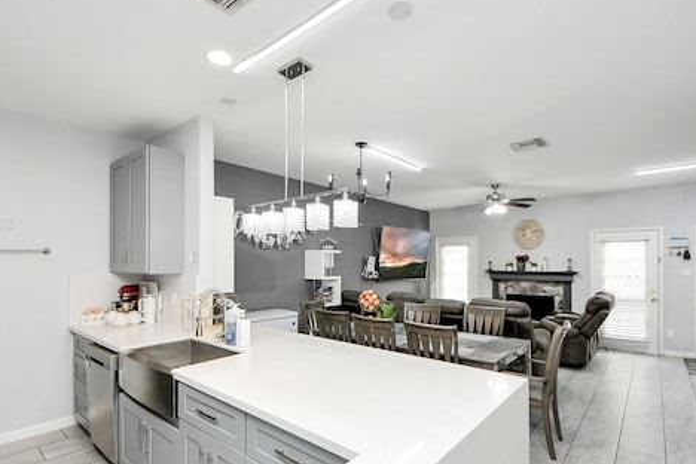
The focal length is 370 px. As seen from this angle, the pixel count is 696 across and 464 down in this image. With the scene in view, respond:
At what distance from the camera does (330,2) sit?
1866mm

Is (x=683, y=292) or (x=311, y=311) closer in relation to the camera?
(x=311, y=311)

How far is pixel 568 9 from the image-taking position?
6.26 ft

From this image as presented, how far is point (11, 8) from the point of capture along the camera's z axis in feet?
6.37

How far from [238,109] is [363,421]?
268cm

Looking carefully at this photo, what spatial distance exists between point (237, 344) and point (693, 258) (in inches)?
273

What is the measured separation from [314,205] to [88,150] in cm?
227

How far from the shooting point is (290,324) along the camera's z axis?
4.47 m

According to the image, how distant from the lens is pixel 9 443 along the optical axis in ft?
9.47

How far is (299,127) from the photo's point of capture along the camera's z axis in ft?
11.5

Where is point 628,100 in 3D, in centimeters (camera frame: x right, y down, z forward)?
(215, -99, 287)

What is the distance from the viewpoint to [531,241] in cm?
714

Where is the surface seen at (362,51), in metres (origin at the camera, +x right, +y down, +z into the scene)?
(0.09, -1.06, 2.28)

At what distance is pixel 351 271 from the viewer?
650cm

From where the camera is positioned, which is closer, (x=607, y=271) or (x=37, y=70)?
(x=37, y=70)

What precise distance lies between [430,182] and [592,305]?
9.12 ft

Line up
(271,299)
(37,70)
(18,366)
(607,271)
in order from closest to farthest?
(37,70), (18,366), (271,299), (607,271)

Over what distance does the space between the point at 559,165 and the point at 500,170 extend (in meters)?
0.69

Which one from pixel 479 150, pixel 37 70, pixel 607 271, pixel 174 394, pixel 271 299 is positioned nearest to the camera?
pixel 174 394

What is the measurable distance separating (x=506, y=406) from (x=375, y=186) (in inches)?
189

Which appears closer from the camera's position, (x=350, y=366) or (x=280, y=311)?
(x=350, y=366)

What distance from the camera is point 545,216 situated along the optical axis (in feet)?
23.0

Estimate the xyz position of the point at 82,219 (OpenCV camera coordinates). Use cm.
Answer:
(-243, -10, 346)
